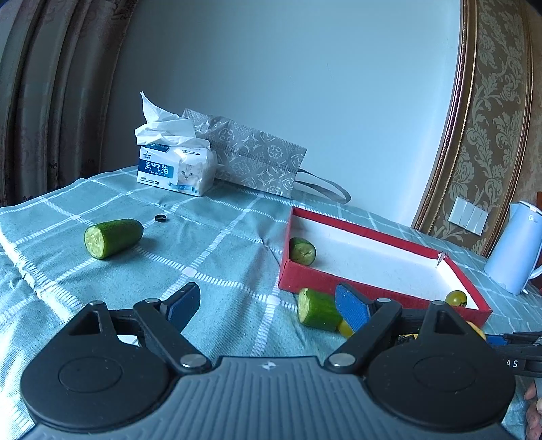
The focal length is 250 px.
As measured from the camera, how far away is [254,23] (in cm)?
67.3

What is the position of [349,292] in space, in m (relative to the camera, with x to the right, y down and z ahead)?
(0.040, 0.033, 0.118)

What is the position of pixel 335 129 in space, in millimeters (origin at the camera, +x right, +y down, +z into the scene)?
(217, -311, 762)

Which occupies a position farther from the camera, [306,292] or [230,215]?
[230,215]

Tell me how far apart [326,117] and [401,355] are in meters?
0.812

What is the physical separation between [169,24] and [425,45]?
0.954 meters

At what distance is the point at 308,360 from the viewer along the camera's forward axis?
0.061 meters

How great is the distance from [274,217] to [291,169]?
15.7 cm

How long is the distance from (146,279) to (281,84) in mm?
754

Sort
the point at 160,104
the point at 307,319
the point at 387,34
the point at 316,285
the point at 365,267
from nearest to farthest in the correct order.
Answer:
the point at 307,319 < the point at 316,285 < the point at 365,267 < the point at 387,34 < the point at 160,104

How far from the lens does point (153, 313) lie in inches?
3.26

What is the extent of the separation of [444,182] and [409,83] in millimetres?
353

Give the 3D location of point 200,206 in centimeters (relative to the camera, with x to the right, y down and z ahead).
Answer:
(-10.8, -3.0, 39.2)

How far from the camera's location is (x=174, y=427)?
1.41 inches

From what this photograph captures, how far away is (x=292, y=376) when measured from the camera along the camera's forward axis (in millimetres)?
54

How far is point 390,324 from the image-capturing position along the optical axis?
7.6 cm

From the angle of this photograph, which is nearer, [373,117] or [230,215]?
[230,215]

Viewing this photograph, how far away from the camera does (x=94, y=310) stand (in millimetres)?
78

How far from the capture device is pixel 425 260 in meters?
0.413

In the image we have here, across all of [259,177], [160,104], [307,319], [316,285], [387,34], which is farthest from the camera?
[160,104]

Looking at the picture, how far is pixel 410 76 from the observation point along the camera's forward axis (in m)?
0.645

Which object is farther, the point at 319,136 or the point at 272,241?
the point at 319,136

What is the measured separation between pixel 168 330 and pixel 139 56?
1.099 m
